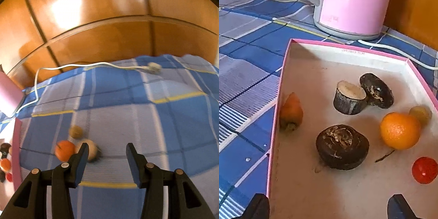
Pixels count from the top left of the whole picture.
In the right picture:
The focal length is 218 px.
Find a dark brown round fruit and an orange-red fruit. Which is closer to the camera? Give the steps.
Dark brown round fruit: pixel (342, 147), depth ≈ 17.5 cm
Orange-red fruit: pixel (291, 112), depth ≈ 19.7 cm
Depths: 17.5 < 19.7
Closer to the camera: dark brown round fruit
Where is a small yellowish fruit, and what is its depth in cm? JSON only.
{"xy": [421, 114], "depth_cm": 23.4}
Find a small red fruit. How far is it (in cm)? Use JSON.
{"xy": [425, 170], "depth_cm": 18.0}
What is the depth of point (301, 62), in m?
0.29
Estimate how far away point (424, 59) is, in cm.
40.4
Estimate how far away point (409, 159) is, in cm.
21.1
